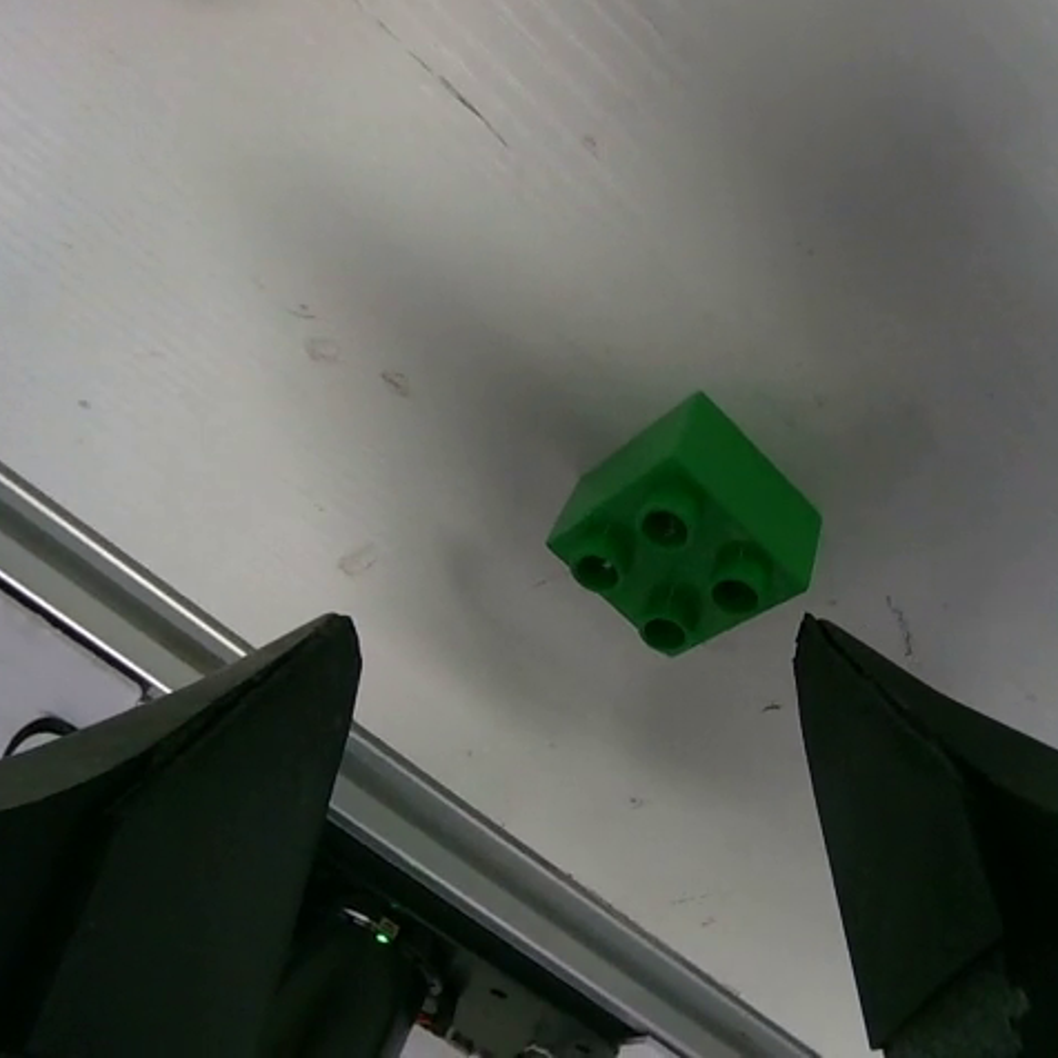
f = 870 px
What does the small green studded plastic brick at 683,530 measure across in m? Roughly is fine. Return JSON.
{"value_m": 0.04}
